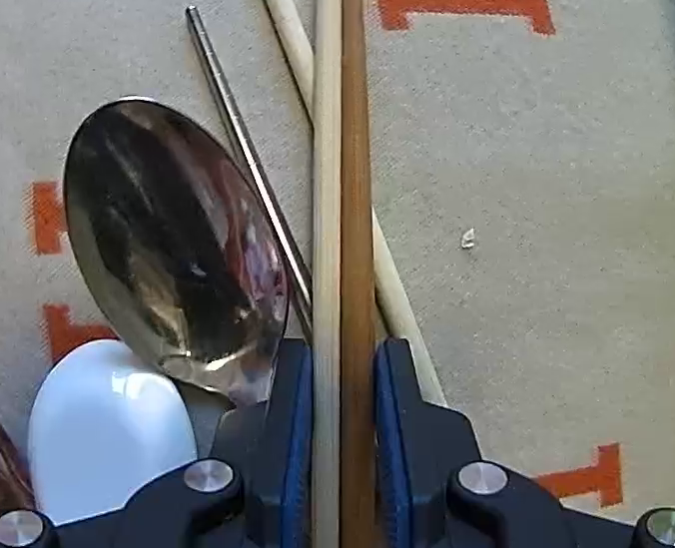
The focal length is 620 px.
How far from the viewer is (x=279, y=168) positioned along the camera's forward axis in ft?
0.450

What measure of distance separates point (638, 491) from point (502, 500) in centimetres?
8.9

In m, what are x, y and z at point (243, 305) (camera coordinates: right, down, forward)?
(-0.019, 0.007, 0.122)

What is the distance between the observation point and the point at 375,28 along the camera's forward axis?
0.459 ft

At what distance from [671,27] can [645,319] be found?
0.275ft

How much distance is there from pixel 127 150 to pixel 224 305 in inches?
1.41

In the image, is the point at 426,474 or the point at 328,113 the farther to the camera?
the point at 328,113

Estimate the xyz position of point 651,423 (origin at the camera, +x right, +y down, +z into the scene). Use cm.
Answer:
(8.1, 4.1, 14.2)

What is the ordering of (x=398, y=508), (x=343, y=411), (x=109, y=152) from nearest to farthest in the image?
(x=398, y=508) → (x=109, y=152) → (x=343, y=411)

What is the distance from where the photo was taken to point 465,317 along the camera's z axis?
139 mm

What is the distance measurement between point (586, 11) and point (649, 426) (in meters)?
0.112

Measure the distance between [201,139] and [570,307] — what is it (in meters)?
0.094

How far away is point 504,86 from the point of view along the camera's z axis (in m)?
0.142

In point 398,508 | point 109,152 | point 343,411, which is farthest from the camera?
point 343,411

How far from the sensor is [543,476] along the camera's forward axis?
0.458 ft

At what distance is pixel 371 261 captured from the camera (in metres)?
0.133

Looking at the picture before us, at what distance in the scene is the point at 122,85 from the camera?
0.135 m

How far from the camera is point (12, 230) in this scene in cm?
13.1

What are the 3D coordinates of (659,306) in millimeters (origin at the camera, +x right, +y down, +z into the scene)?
(83, 10, 143)

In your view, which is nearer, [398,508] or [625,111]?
[398,508]

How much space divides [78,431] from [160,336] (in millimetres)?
28

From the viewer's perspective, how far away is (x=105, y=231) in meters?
0.112
